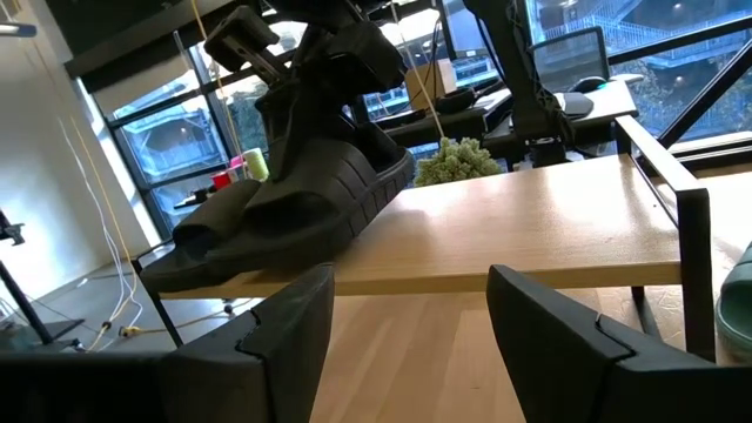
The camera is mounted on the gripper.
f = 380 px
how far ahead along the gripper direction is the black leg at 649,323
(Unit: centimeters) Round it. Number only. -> 19
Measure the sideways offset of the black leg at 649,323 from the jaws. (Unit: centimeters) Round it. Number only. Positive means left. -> -23
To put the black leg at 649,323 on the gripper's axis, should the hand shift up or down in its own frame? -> down
